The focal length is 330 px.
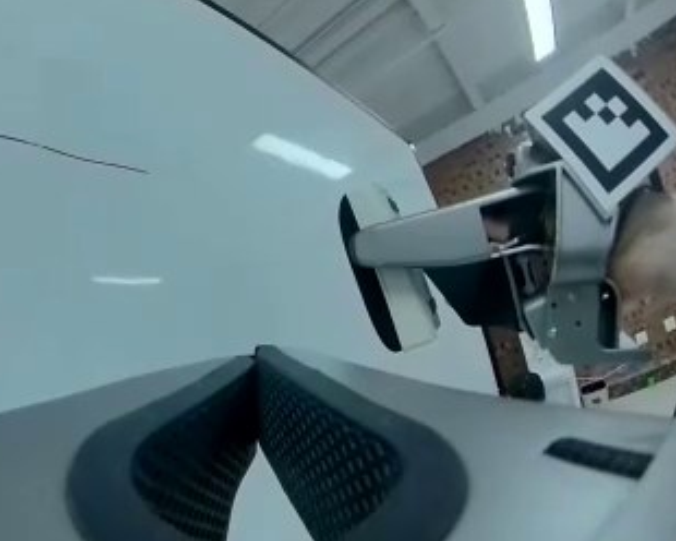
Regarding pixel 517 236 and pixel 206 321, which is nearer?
pixel 517 236

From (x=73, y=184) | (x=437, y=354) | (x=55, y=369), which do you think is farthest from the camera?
(x=437, y=354)

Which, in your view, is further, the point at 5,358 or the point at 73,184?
the point at 73,184

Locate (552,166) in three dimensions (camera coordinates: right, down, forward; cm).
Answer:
(10.7, -4.5, 15.0)

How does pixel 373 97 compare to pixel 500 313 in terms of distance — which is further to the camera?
pixel 373 97

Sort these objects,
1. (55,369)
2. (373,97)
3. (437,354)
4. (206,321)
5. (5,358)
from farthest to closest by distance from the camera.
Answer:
(373,97) → (437,354) → (206,321) → (55,369) → (5,358)

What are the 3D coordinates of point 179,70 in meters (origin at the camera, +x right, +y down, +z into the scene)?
(-0.155, -0.202, 0.266)

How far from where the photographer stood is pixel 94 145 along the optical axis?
176 millimetres

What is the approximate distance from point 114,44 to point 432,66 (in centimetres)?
243.4

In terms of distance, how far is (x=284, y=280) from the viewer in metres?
0.310

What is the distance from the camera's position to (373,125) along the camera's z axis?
0.737 m

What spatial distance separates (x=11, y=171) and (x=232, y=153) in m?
0.203

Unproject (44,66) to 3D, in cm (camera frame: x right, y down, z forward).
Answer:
(-21.0, -14.4, 14.6)

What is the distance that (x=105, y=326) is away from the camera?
0.162 m

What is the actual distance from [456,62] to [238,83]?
92.63 inches

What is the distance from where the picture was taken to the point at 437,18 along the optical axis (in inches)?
62.03

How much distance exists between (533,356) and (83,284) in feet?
8.525

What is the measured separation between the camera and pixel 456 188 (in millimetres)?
2813

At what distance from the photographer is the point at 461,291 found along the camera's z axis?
0.231 meters

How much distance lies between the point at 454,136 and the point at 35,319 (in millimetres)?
3214

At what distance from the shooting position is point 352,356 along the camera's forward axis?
365 millimetres

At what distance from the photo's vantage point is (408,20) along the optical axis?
1.636 meters

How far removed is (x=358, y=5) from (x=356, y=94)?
725 millimetres
